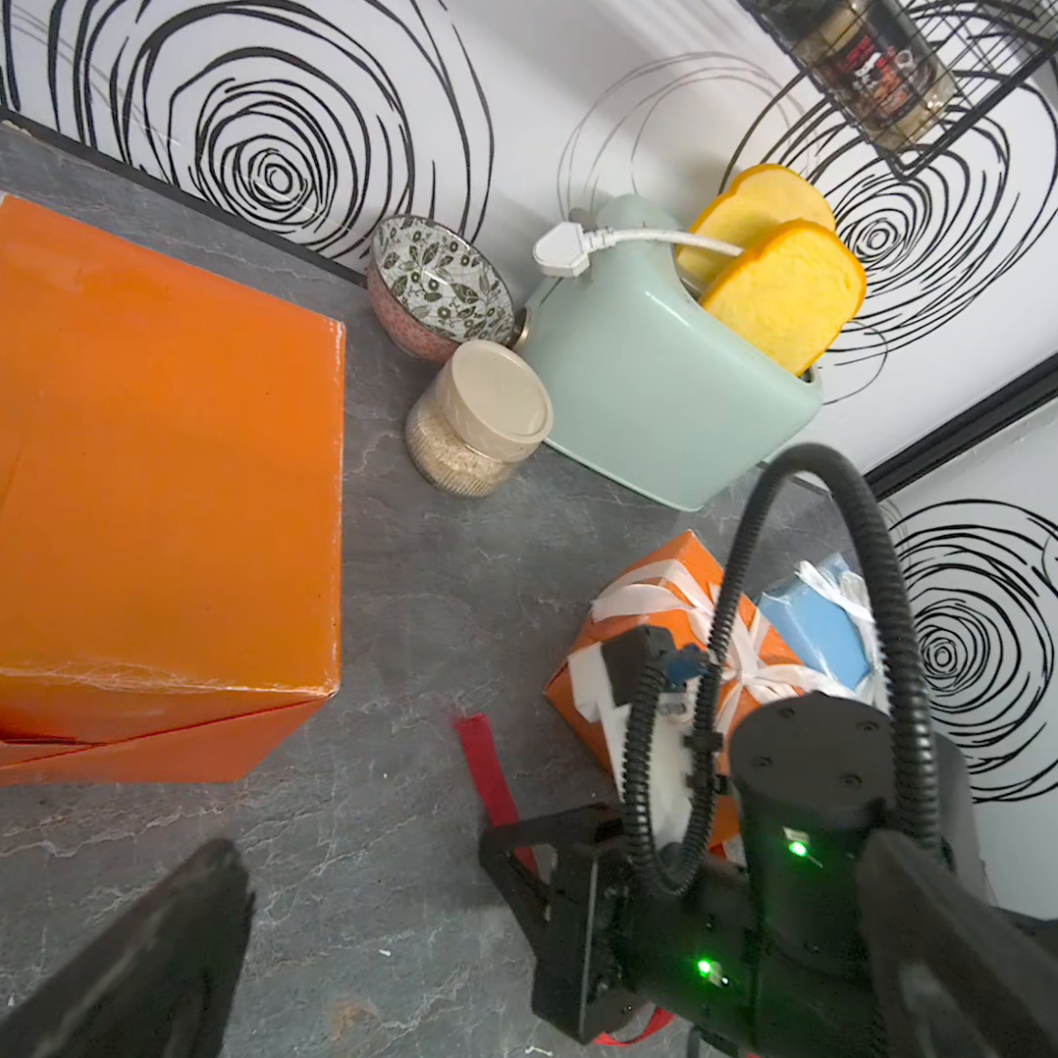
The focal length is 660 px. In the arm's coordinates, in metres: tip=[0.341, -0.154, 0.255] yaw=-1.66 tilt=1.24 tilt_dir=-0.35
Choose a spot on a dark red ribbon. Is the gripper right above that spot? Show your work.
Dark red ribbon: pixel (486, 768)
Where the gripper would land: (153, 986)
Offset right in the image ≈ 0.140 m
Offset up in the image ≈ 0.100 m
Image right, in the arm's axes = (cos(yaw), sin(yaw)) = (cos(-1.66), sin(-1.66)) = (-0.089, -0.996)
Image up, in the arm's axes = (-sin(yaw), cos(yaw)) = (0.996, -0.089)
Move = offset right × image right + offset up × image up = 0.140 × (-0.089, -0.996) + 0.100 × (0.996, -0.089) = (0.087, -0.148) m
New position = tip + move = (0.341, -0.154) + (0.087, -0.148) = (0.428, -0.302) m
Distance to move = √(0.087² + (-0.148)²) = 0.172 m
Lined up (within 0.02 m)? 0.172 ≥ 0.02, so no
